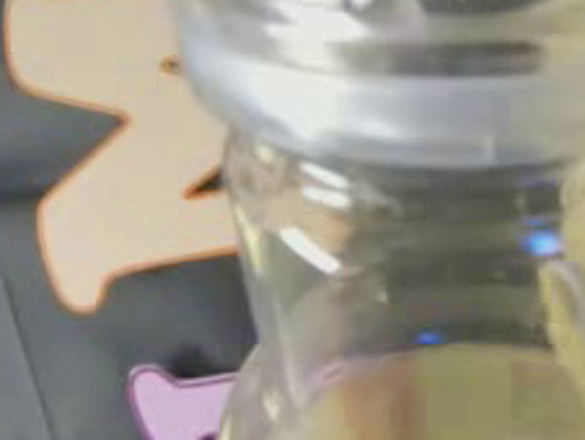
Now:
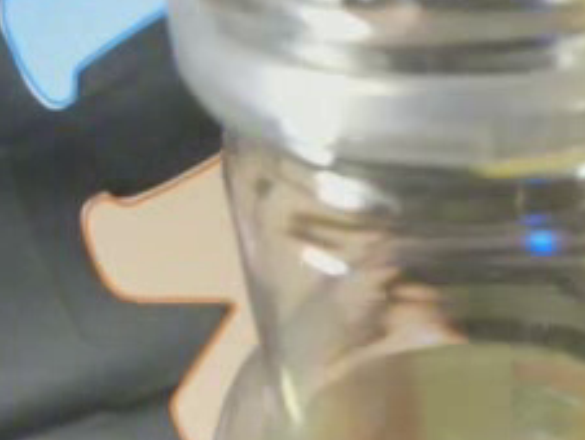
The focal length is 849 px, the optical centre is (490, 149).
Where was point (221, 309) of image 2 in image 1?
[106, 133]
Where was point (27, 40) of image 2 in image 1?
out of view
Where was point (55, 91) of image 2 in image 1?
out of view
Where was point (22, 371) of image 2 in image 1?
out of view
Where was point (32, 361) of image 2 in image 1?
out of view
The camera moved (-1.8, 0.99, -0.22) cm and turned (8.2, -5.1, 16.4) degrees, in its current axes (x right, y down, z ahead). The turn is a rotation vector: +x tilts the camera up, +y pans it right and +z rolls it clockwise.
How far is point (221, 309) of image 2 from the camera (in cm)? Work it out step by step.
Match in image 1: (106, 133)
Lens distortion: too large to triangulate
Estimated depth ≈ 80.7 cm
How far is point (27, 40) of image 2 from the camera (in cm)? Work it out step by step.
Match in image 1: out of view, so can't triangulate
Estimated depth ≈ 88.3 cm
